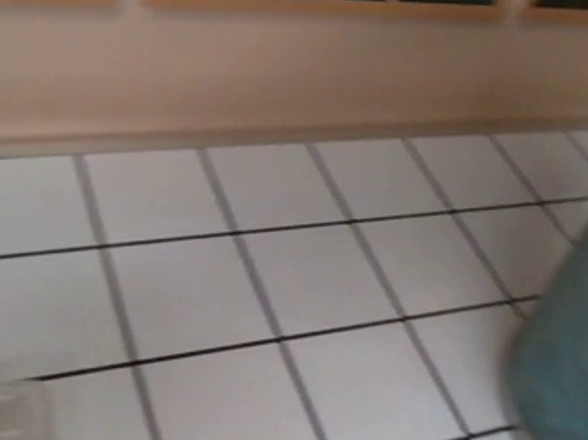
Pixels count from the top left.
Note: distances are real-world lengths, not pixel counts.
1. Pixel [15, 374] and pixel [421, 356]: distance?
Approximately 27.0 centimetres.
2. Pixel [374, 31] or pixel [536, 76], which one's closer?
Pixel [374, 31].
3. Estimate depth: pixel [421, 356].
Approximately 49.8 centimetres.
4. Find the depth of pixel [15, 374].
Approximately 41.2 centimetres.
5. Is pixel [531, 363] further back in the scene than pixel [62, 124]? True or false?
False.
